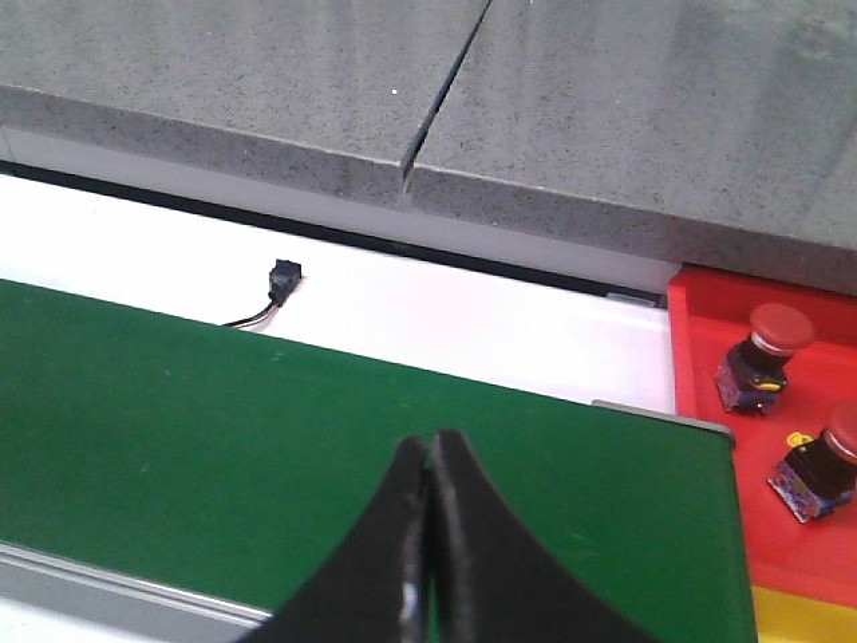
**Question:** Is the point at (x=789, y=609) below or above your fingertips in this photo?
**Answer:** below

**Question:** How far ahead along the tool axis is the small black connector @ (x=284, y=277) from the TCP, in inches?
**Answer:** 15.4

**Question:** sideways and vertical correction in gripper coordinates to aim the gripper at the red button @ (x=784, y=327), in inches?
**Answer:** right 8.6, then down 3.4

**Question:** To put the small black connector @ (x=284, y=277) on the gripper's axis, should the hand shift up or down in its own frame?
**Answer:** down

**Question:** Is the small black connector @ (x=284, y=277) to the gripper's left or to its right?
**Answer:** left

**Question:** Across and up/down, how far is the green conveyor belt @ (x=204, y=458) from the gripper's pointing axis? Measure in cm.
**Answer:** left 11.3, then down 11.5

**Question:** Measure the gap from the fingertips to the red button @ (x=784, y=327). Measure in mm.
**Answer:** 370

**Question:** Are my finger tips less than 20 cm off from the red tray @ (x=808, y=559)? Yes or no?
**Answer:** no

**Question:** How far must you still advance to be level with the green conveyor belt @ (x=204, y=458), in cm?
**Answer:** 18.2

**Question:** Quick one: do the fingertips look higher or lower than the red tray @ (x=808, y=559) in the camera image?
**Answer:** higher

